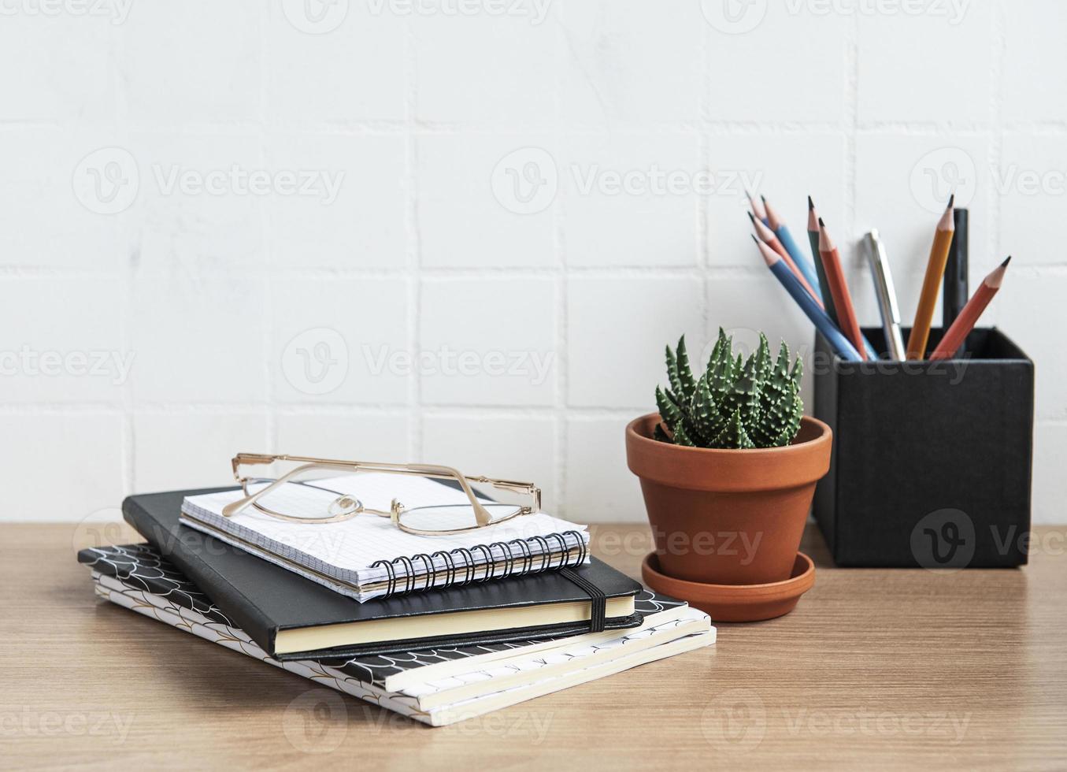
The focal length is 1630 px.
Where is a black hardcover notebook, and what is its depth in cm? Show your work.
Location: (379, 622)
Edges: (127, 520), (639, 622)
Size in pixels = sqrt((639 - 127)^2 + (622 - 520)^2) = 522 px
Real size ≈ 20.4 cm
Depth = focal length * real size / size in pixels = 1630 * 20.4 / 522 = 63.7 cm
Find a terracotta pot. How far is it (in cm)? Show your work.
Location: (727, 503)
Edges: (646, 503), (810, 503)
Size in pixels = 810 - 646 = 164 px
Real size ≈ 7.0 cm
Depth = focal length * real size / size in pixels = 1630 * 7.0 / 164 = 69.6 cm
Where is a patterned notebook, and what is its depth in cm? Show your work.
Location: (387, 699)
Edges: (97, 591), (708, 643)
Size in pixels = sqrt((708 - 97)^2 + (643 - 591)^2) = 613 px
Real size ≈ 24.4 cm
Depth = focal length * real size / size in pixels = 1630 * 24.4 / 613 = 64.9 cm
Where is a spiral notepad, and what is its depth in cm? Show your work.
Location: (390, 548)
Edges: (182, 522), (585, 551)
Size in pixels = sqrt((585 - 182)^2 + (551 - 522)^2) = 404 px
Real size ≈ 16.5 cm
Depth = focal length * real size / size in pixels = 1630 * 16.5 / 404 = 66.6 cm
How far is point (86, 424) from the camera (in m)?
0.865
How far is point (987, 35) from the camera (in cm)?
82.4
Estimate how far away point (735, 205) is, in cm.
84.0
